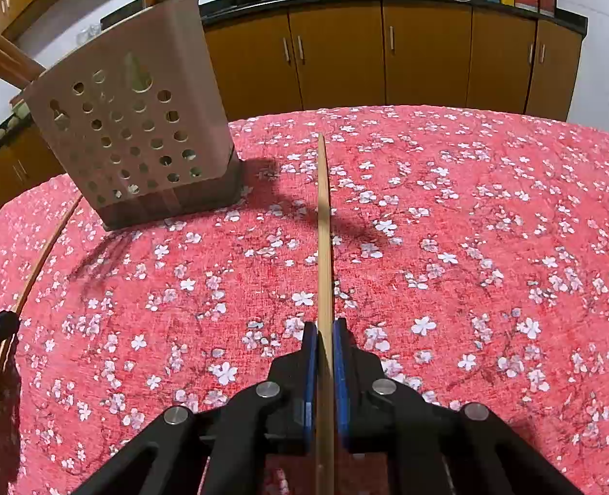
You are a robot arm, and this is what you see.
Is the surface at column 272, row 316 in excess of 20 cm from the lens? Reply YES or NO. NO
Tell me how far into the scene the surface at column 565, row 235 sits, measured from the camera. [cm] It's 14.0 cm away.
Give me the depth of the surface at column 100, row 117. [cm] Estimated at 14.1 cm.
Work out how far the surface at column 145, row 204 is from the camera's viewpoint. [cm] I'd estimate 19.9 cm.
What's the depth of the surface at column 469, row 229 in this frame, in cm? Approximately 15.7 cm.
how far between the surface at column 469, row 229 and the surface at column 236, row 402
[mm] Straight line: 153 mm.
